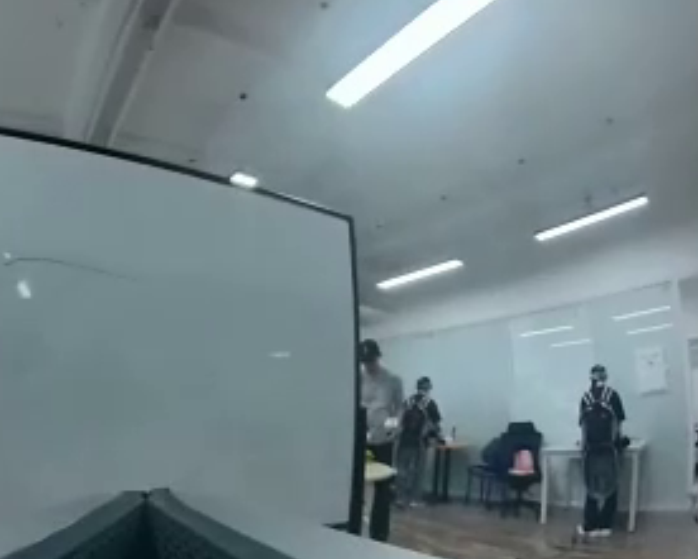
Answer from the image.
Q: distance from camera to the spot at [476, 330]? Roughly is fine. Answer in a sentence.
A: The distance between the camera and the spot at [476, 330] comes out to 5.7 m.
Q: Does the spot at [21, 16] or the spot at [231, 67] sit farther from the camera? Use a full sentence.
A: Between the spot at [231, 67] and the spot at [21, 16], the one that lies farther from the camera is the spot at [231, 67].
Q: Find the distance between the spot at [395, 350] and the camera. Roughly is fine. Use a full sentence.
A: The camera sees the spot at [395, 350] at a depth of 6.3 m.
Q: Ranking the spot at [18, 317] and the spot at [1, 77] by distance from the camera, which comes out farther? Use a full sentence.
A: Comparing how far the spot at [18, 317] and the spot at [1, 77] are from the camera, the farther is the spot at [1, 77].
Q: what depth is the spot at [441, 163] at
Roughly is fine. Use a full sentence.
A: Measured from the camera, the spot at [441, 163] is 4.4 m away.
